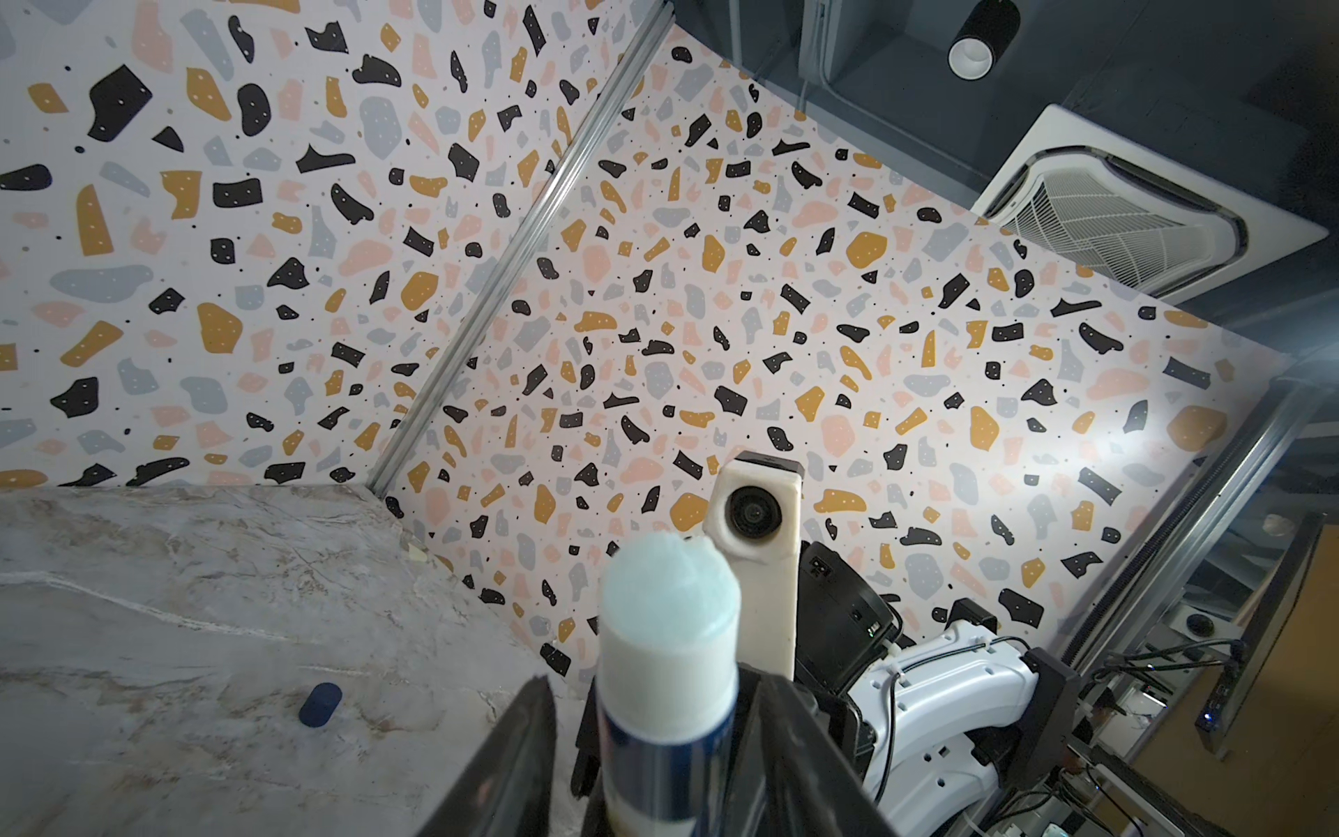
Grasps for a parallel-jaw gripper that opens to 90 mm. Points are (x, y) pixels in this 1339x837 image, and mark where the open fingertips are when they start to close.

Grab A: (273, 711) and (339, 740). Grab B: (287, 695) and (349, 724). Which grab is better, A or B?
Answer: B

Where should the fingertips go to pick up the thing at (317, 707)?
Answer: [[292, 699], [343, 720]]

